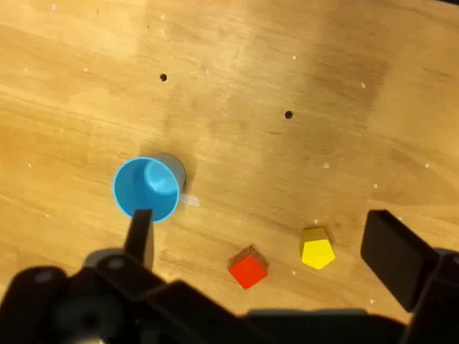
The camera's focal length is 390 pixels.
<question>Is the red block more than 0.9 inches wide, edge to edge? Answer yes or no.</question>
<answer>Yes.</answer>
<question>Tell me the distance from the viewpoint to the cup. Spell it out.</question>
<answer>Twenty inches.</answer>
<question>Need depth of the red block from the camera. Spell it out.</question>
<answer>Twenty inches.</answer>
